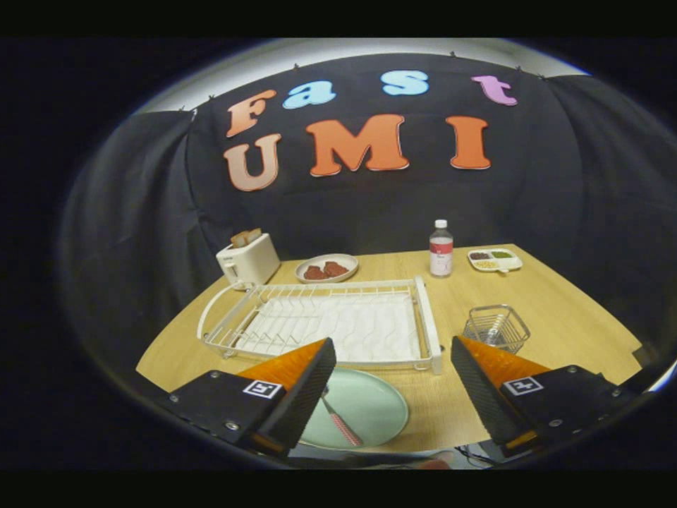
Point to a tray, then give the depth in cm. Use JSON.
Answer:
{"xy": [495, 259], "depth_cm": 55.8}

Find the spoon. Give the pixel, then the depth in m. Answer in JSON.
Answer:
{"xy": [340, 422], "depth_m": 0.220}

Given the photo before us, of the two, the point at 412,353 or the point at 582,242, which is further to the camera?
the point at 582,242

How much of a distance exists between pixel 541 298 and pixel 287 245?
2.775ft

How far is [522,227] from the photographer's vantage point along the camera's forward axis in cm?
63.7

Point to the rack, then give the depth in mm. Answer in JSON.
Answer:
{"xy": [330, 325], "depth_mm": 450}

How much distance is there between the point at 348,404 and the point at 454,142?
32.11 inches

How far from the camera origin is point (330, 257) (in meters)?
0.773

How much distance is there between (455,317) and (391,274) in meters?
0.262

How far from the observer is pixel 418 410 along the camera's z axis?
237 millimetres

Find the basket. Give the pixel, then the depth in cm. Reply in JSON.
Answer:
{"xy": [496, 328], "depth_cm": 28.3}

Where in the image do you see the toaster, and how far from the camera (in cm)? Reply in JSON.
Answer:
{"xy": [249, 259], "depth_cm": 61.5}

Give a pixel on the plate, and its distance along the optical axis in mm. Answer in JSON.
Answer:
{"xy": [365, 405], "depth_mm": 249}

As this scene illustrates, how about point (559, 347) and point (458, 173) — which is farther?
point (458, 173)

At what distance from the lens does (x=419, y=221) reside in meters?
0.733

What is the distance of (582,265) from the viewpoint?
57.8cm

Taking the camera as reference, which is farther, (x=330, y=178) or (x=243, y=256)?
(x=330, y=178)

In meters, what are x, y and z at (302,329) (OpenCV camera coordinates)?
(-0.078, 0.175, 0.448)

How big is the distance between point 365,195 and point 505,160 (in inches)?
19.98

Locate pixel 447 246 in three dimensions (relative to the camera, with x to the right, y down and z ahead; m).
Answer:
(0.257, -0.022, 0.506)

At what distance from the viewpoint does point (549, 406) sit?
3.5cm

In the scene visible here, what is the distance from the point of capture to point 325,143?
690mm

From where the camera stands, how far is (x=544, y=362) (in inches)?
8.31
